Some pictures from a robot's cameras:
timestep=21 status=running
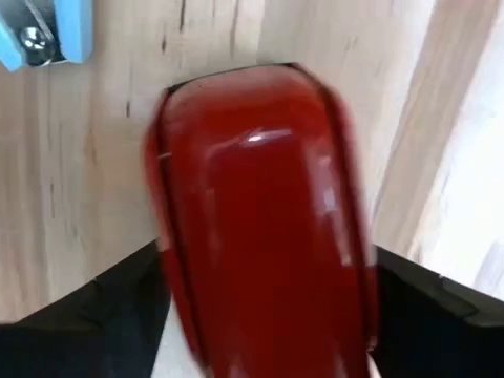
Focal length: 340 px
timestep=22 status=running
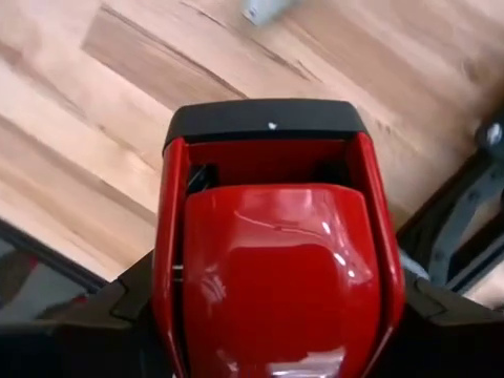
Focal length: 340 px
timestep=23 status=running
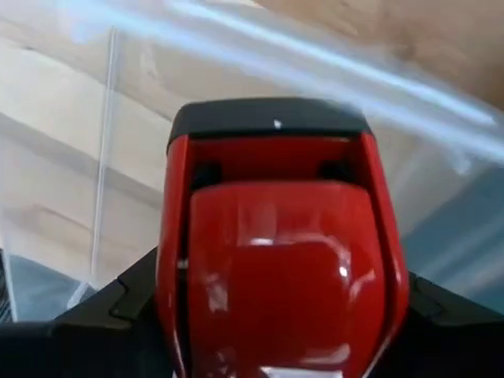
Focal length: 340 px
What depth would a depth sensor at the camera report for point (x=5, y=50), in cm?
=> 13.2cm
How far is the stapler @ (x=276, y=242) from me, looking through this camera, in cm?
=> 5.7cm
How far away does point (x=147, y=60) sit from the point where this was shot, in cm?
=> 13.1cm
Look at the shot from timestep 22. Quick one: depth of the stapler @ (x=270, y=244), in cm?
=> 6.0cm
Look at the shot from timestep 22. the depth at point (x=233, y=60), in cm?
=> 26.7cm
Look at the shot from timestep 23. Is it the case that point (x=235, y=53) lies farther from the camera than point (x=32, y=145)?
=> No
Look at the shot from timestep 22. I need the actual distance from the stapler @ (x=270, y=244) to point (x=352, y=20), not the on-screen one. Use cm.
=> 24.8cm
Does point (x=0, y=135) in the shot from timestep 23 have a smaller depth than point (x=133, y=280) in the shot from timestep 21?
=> No
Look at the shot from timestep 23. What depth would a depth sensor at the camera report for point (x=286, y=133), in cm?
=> 7.0cm
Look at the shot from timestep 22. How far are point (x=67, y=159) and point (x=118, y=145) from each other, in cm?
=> 5.2cm
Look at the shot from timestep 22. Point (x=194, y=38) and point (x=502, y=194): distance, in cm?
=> 27.2cm
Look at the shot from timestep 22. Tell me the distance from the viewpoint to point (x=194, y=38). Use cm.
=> 26.1cm
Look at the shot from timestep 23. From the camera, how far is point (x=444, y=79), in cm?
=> 12.7cm
